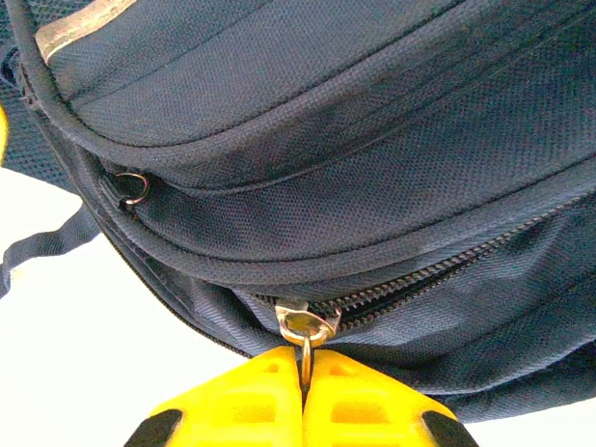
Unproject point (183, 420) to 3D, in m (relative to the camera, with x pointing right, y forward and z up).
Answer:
(-0.018, 0.061, -0.032)

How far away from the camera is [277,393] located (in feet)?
0.23

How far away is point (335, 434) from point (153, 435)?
2.8 centimetres

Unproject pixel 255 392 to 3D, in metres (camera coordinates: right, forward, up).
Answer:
(-0.008, 0.071, -0.032)

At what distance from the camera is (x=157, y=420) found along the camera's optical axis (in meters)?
0.06

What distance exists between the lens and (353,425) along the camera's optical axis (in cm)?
6.0

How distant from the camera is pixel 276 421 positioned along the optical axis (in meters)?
0.06

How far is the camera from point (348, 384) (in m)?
0.07

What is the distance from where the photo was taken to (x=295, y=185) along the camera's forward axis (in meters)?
0.10

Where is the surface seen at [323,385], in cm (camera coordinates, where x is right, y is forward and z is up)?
(0.5, 7.2, -3.1)

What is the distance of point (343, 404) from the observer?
7.0 cm

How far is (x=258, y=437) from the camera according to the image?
2.28 inches

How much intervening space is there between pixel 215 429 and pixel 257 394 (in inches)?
0.51

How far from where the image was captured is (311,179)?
0.311 feet
